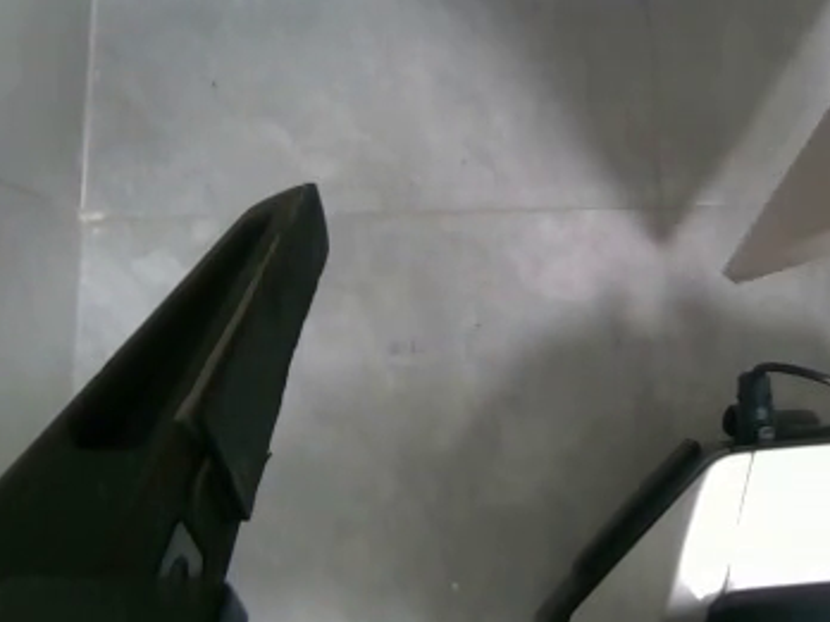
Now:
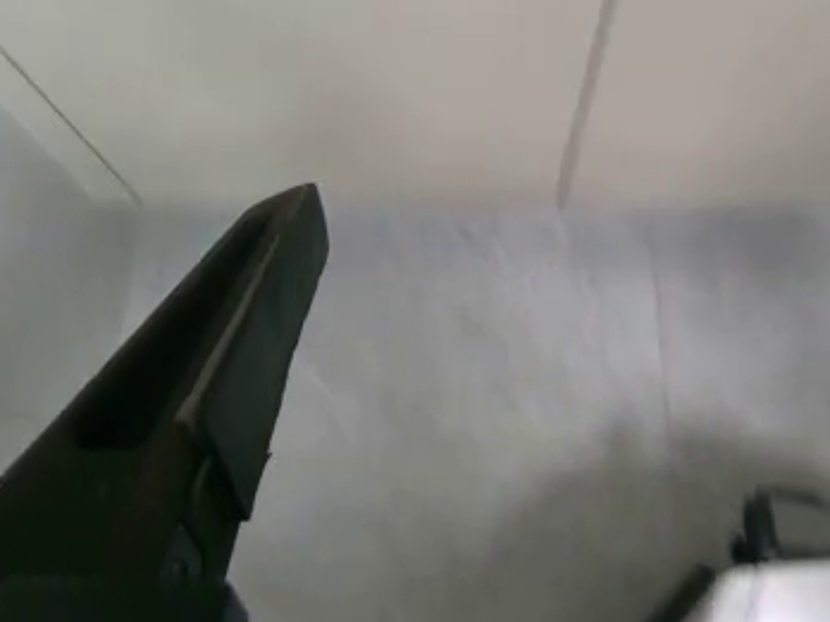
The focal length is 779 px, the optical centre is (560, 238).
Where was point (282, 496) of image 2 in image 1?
hidden
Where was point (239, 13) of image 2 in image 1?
out of view
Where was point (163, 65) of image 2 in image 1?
out of view
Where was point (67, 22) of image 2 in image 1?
out of view
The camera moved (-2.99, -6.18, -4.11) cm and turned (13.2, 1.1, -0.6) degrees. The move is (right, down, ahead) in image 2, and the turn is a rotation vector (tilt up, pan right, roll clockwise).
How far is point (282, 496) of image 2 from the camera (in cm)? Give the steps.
In image 1: hidden, so can't triangulate
Depth by eye: about 77.5 cm
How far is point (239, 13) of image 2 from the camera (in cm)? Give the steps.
In image 1: out of view, so can't triangulate
Depth by eye: about 49.6 cm
